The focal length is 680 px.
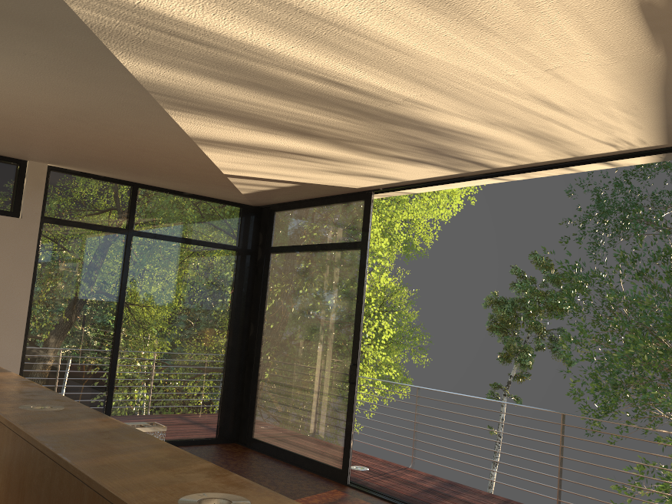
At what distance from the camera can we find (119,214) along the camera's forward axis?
6.48 meters

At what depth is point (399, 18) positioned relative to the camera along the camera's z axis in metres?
1.58

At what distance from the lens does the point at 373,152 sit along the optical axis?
368 centimetres

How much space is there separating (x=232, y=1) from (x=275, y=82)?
69 cm

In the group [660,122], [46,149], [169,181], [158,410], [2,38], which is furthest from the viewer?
[158,410]

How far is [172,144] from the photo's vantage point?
3436 mm

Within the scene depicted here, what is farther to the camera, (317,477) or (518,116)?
(317,477)

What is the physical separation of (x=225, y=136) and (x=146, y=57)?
4.01 ft

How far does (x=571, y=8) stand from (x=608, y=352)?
9117mm

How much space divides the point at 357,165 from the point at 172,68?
2303 mm

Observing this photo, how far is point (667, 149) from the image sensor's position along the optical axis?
12.4 ft

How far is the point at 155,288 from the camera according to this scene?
6.66 m

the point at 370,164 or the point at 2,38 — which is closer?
the point at 2,38

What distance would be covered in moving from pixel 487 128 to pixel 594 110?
1.64 feet

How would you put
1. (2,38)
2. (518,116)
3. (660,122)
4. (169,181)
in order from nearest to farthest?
(2,38), (518,116), (660,122), (169,181)

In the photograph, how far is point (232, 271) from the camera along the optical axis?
7.16 meters

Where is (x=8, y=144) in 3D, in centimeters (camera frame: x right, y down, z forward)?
(-223, -74, 480)

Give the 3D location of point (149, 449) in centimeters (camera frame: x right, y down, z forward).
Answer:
(-49, 52, 182)

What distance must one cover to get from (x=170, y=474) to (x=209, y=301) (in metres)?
5.51

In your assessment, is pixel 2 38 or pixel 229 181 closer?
pixel 2 38

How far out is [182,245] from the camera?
6837 millimetres

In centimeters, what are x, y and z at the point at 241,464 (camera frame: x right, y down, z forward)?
(-85, 190, 614)

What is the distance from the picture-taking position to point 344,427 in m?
5.75
